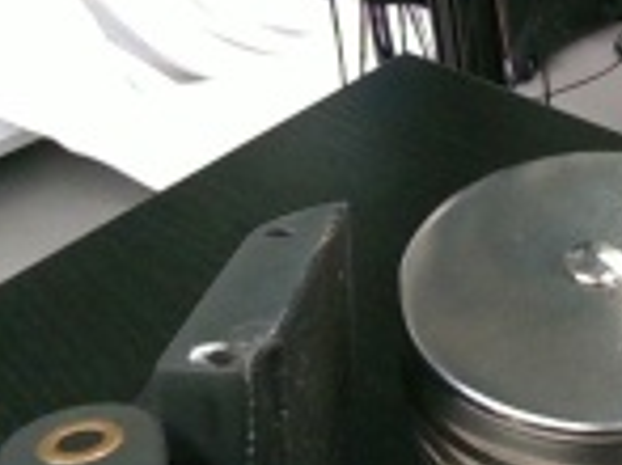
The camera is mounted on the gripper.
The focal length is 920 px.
Please compute the straight-line distance between the surface at (569, 243) and the surface at (52, 238). I need it in inches. 69.8 inches
Compute the depth of the surface at (391, 205) in camera coordinates. I need it in inches. 9.3 inches
Which sits in front relative to the camera, the surface at (569, 243) or the surface at (52, 238)? the surface at (569, 243)
Which is closest to the camera between the surface at (167, 40) and the surface at (124, 382)? the surface at (124, 382)
